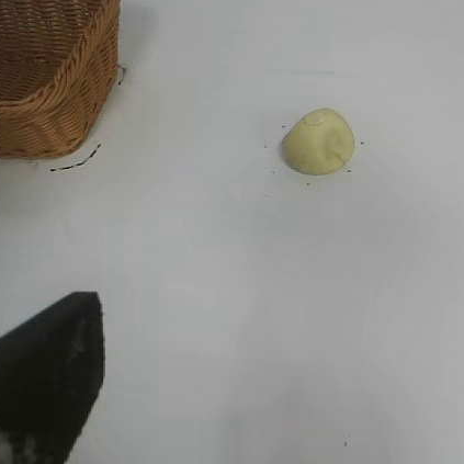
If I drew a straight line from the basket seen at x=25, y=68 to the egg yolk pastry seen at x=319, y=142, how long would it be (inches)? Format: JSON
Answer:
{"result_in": 13.4}
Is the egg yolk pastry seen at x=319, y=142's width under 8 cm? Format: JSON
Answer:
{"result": true}
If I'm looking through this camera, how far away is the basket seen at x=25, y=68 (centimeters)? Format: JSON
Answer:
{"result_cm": 59.4}
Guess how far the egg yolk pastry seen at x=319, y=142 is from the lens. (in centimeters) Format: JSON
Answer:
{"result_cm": 47.0}
